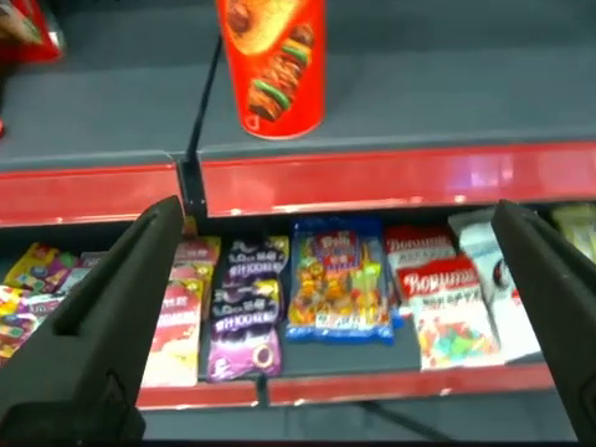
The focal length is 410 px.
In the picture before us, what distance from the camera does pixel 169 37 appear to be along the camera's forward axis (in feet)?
1.393

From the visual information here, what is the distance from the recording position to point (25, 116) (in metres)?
0.342

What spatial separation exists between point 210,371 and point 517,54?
1.760 feet

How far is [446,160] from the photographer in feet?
0.915

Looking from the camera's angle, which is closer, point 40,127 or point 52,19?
point 40,127

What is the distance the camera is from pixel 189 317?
0.624 meters

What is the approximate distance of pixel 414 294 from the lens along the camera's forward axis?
2.032 ft

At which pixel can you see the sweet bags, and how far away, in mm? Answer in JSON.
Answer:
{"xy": [335, 279], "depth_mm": 644}

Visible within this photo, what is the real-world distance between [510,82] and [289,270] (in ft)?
1.459

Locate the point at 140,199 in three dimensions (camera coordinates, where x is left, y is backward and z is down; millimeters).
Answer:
(110, -292, -17)

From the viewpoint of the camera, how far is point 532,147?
0.914 ft

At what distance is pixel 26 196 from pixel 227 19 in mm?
191

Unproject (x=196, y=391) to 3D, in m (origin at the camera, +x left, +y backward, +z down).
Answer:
(0.143, -0.585, 0.241)

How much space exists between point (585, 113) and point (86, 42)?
0.462 metres

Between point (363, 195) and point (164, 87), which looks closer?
point (363, 195)

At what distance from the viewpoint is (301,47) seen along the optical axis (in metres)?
0.249

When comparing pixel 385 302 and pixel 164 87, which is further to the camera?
pixel 385 302

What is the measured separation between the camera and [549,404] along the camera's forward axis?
90.6 cm
